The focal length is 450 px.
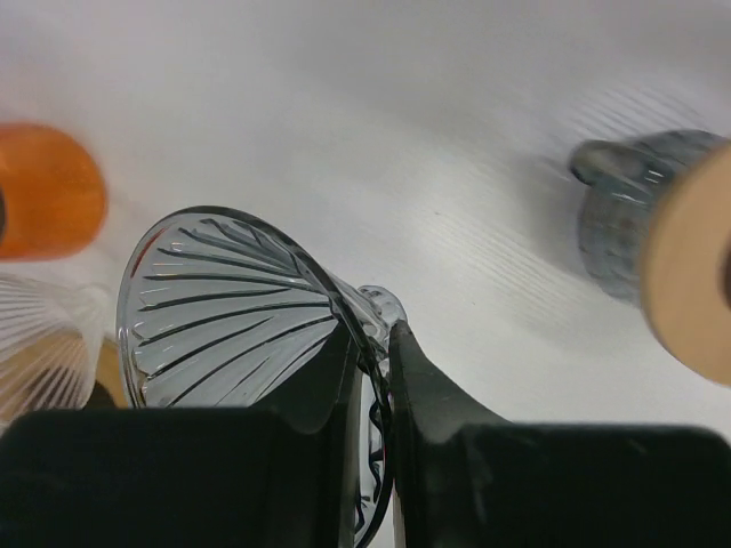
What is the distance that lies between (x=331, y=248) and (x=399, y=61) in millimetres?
125

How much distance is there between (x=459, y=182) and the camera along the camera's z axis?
28.8 cm

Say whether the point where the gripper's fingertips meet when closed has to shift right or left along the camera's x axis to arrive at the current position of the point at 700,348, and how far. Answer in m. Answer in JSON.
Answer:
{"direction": "right", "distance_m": 0.148}

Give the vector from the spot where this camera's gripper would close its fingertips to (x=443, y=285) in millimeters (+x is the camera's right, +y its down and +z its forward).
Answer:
(48, -11, 156)

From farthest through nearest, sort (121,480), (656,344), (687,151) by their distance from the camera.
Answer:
(656,344) > (687,151) > (121,480)

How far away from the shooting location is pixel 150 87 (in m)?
0.280

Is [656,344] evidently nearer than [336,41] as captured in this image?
No

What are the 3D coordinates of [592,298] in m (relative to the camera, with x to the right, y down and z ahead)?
(0.151, 0.016, 0.303)

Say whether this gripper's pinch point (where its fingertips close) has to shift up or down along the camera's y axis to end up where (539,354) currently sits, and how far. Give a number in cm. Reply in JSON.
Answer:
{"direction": "down", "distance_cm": 3.7}

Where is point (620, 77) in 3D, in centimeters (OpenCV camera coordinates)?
(15.2, -12.0, 26.8)

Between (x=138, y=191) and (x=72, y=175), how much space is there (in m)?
0.038

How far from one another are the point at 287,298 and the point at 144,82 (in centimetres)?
19.0

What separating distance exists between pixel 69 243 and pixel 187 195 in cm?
8.2

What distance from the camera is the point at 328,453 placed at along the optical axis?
6.1 cm

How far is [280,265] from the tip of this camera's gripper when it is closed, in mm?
64

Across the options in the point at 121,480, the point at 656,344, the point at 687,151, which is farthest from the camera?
the point at 656,344

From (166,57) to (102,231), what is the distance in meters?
0.124

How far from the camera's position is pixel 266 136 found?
0.936ft

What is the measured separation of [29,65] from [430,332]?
0.313m

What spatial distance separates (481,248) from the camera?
298 millimetres

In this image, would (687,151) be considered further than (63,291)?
No

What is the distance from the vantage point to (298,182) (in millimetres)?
292

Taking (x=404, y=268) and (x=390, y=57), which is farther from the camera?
(x=404, y=268)

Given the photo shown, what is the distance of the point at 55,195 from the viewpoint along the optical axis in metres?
0.259

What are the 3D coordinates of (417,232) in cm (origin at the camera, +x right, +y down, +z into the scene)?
(3.1, -2.8, 29.7)

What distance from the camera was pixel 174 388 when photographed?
8.28 inches

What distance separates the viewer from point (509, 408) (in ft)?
1.069
